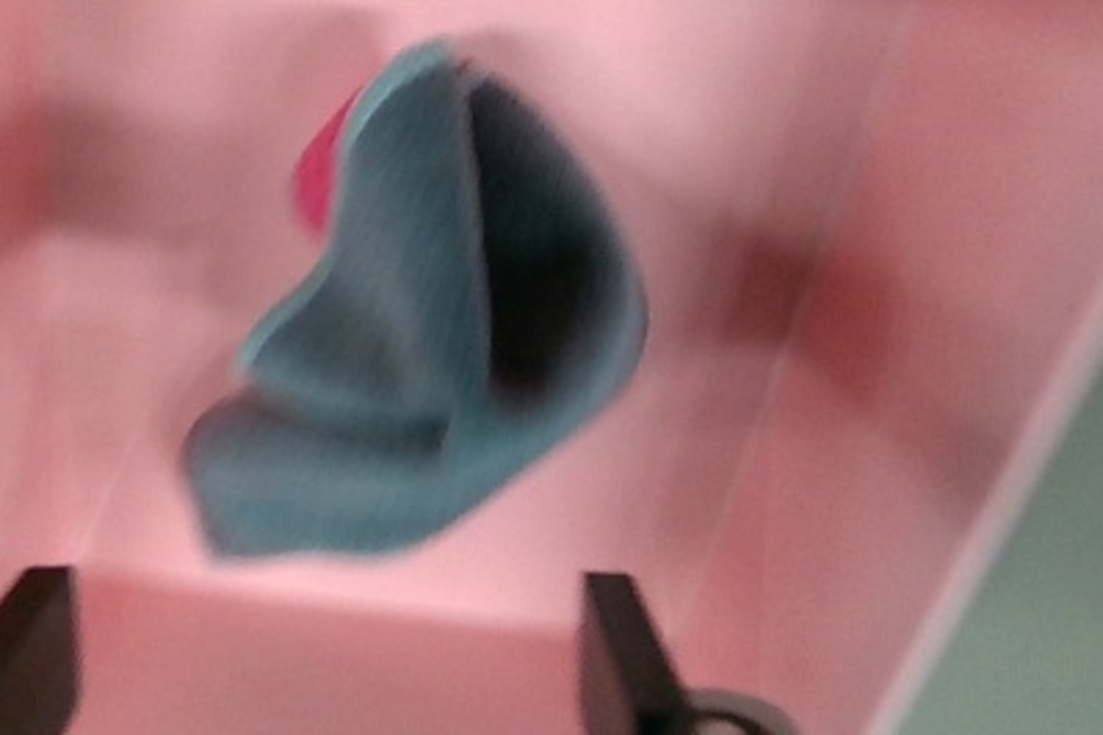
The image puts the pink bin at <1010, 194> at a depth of 219 mm.
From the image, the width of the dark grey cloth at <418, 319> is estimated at 66 mm.
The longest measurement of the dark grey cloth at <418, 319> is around 111 mm.
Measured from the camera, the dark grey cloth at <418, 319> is 218 mm away.
